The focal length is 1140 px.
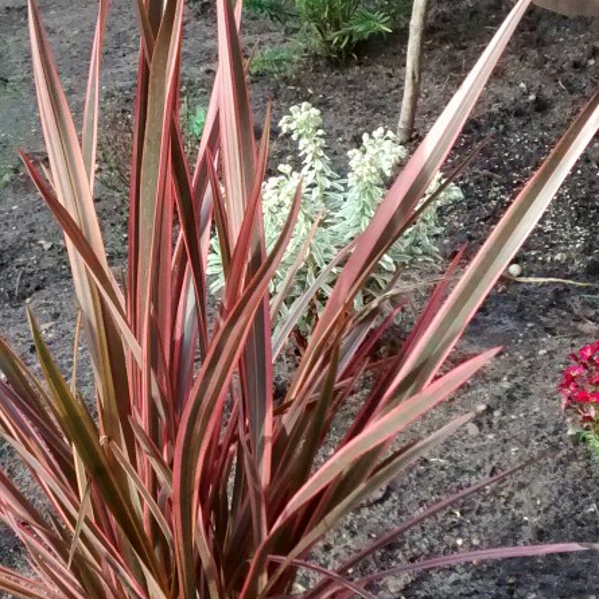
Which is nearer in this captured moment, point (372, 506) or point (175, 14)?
point (175, 14)

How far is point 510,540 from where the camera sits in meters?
2.34

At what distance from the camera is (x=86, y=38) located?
6.16m

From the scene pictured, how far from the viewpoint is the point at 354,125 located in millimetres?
4657

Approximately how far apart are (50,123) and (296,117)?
1608mm

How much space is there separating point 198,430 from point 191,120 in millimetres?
3310

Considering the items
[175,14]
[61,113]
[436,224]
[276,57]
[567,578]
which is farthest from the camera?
[276,57]

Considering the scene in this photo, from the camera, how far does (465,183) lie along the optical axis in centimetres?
404

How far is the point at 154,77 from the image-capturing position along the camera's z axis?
1.27m

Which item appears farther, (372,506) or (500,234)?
(372,506)

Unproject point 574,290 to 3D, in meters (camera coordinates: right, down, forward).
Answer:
(0.79, -0.03, 3.38)

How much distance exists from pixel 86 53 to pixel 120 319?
482cm

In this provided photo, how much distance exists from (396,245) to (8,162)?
2.15 meters

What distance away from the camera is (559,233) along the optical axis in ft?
12.2

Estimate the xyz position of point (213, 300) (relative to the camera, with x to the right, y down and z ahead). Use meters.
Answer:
(-0.24, 0.00, 3.17)

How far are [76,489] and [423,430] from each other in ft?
4.26

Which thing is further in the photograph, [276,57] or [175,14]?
[276,57]

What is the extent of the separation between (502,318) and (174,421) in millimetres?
1906

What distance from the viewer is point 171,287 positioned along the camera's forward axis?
1.48 metres

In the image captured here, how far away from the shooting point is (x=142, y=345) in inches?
55.3

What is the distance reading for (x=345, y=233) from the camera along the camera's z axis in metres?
2.94

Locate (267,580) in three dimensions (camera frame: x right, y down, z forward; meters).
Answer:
(-0.04, 0.38, 1.54)

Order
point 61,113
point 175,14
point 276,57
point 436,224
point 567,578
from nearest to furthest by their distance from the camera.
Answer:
point 175,14
point 61,113
point 567,578
point 436,224
point 276,57
